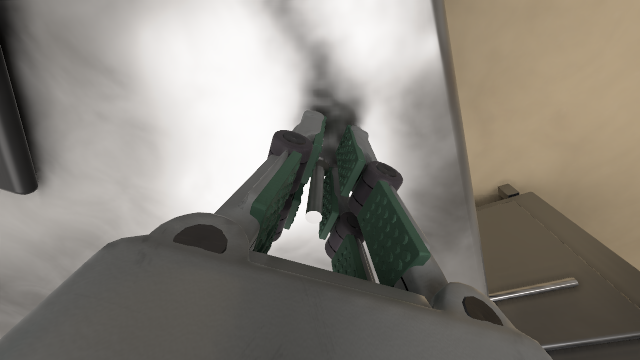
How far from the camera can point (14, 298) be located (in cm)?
26.8

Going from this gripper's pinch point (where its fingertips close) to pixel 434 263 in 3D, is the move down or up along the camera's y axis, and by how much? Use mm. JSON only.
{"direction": "down", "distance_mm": 29}

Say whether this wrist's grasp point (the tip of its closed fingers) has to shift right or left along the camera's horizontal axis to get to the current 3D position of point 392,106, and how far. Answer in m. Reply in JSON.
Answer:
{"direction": "right", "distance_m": 0.043}

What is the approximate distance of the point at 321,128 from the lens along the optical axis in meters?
0.11

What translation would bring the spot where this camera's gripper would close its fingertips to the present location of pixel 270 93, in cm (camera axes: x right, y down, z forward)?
(-3.1, -4.6, 0.6)

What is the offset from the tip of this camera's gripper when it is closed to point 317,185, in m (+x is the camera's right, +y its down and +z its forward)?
(-0.002, 0.009, -0.007)

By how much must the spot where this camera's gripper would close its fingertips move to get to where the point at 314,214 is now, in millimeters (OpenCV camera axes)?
(-4, 22, -25)

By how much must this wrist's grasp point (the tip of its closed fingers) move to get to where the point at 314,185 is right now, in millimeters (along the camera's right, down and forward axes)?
(-4, 9, -8)

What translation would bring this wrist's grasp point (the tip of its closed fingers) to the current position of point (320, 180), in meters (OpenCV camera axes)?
(-0.001, 0.006, -0.002)

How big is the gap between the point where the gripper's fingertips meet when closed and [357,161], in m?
0.04

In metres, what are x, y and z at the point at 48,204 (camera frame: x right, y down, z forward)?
(-0.227, 0.020, 0.188)

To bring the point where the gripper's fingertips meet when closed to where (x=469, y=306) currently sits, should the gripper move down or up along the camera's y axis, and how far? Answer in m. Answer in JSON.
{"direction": "down", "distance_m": 0.032}

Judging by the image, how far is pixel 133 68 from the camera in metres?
0.13

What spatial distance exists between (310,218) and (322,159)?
0.159ft

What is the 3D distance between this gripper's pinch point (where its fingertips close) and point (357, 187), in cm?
3.8

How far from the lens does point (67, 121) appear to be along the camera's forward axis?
149 millimetres

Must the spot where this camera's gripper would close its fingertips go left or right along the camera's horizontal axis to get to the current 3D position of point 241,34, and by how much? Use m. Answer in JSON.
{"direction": "left", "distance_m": 0.043}

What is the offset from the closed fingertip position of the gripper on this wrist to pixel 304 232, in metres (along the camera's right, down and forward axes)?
(-0.014, 0.051, 0.065)
